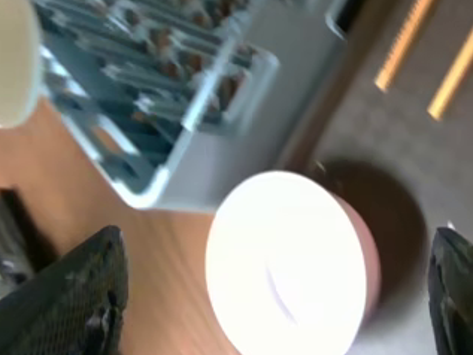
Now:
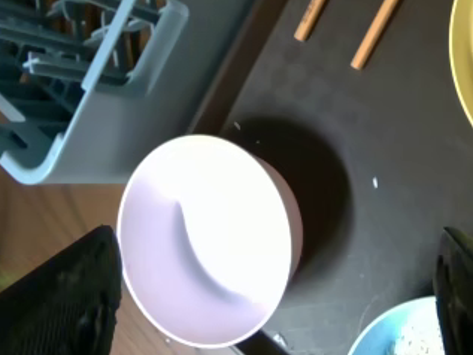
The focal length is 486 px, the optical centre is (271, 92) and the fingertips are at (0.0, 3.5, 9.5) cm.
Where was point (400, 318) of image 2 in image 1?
out of view
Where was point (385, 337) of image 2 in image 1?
out of view
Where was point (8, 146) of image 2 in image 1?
[121, 173]
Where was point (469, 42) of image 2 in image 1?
out of view
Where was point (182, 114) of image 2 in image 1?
[271, 153]
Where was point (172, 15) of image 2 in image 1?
[262, 63]
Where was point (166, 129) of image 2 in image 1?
[256, 166]
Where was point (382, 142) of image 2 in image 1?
[460, 190]
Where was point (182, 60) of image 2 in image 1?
[271, 103]
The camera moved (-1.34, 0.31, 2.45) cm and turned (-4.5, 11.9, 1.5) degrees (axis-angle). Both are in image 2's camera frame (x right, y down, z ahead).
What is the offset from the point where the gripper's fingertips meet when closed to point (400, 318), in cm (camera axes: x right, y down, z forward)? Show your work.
In image 1: out of view, so can't triangulate
Estimated depth ≈ 24.8 cm
Right of the camera = (x - centre x) * depth / focal length = (400 - 271) * 24.8 / 486 = 6.6 cm
Down from the camera = (y - centre y) * depth / focal length = (318 - 92) * 24.8 / 486 = 11.5 cm
From the fingertips = (right, down, depth) - fingertips = (6.6, 11.5, 24.8) - (0.0, 3.5, 9.5) = (6.6, 8.0, 15.3) cm
Would closing now pinch that exact spot? no
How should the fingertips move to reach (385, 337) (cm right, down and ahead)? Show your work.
In image 1: out of view, so can't triangulate
Estimated depth ≈ 25.2 cm
Right of the camera ≈ 6.0 cm
Down from the camera ≈ 12.9 cm
From the fingertips = (right, down, depth) - fingertips = (6.0, 12.9, 25.2) - (0.0, 3.5, 9.5) = (6.0, 9.4, 15.7) cm
Would closing now pinch that exact spot? no
